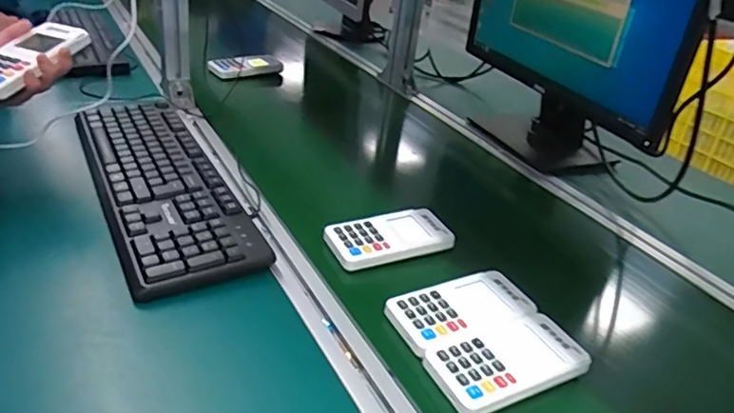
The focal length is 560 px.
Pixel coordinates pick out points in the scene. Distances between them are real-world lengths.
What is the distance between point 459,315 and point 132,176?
1.347ft

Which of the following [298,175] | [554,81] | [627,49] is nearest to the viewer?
[627,49]

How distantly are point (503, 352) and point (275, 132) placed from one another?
893 millimetres

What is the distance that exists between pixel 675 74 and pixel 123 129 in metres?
0.734

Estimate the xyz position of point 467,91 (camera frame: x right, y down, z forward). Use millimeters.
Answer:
(206, -235, 1154)

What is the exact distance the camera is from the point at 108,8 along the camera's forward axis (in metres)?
1.265

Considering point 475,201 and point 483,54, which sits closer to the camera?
point 483,54

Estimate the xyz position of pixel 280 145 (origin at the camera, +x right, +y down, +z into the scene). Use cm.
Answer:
(-19.7, -13.9, 127.4)

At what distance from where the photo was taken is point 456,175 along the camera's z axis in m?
1.294

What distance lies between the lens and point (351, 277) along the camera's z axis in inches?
23.76

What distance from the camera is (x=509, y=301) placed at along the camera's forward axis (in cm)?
55.3

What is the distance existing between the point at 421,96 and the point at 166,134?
0.543 meters

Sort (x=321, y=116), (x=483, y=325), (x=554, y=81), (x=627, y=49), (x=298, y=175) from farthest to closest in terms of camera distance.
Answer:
1. (x=321, y=116)
2. (x=298, y=175)
3. (x=554, y=81)
4. (x=627, y=49)
5. (x=483, y=325)

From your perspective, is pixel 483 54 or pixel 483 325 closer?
pixel 483 325

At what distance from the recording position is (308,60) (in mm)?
1689

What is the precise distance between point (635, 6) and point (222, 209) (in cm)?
58.8

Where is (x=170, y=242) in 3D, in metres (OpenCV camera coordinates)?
(-0.195, 0.035, 0.560)

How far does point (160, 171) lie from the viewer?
681mm

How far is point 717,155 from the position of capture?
5.058 feet

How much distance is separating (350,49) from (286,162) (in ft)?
1.331

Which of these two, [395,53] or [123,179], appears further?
[395,53]

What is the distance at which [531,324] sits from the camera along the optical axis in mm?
526

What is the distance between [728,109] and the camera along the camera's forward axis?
4.916 ft
